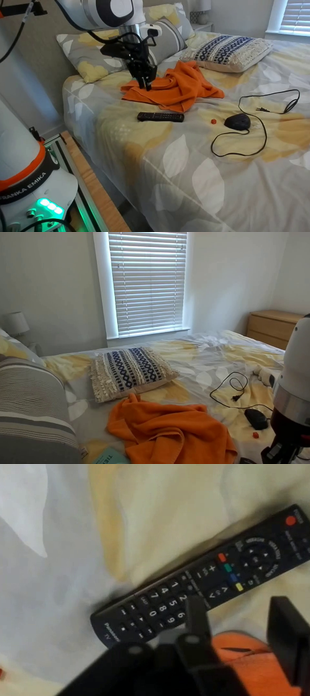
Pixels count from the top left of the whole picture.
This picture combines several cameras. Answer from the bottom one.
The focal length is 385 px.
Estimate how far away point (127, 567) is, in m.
0.34
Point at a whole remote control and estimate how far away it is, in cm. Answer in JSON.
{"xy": [206, 574], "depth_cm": 33.2}
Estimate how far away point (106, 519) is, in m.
0.33
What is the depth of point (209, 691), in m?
0.09
